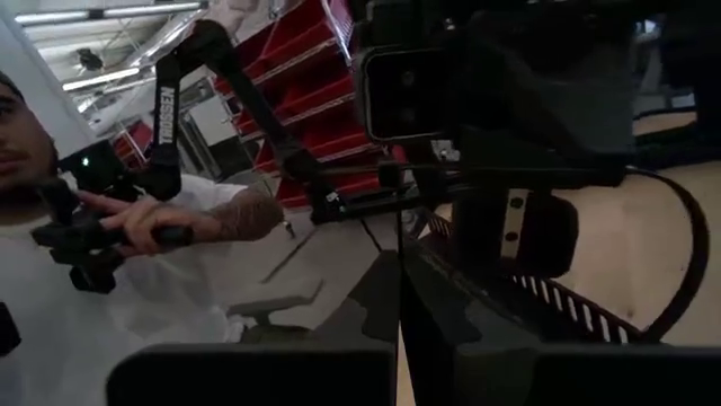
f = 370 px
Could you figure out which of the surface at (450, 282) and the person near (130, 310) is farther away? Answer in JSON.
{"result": "person near (130, 310)"}
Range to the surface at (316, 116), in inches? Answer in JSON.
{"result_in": 93.7}
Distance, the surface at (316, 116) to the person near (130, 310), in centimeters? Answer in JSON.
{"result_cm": 191.0}
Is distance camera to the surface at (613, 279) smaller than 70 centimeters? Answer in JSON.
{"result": true}
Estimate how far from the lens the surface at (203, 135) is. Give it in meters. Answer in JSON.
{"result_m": 4.216}
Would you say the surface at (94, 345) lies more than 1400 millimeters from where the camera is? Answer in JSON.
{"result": false}
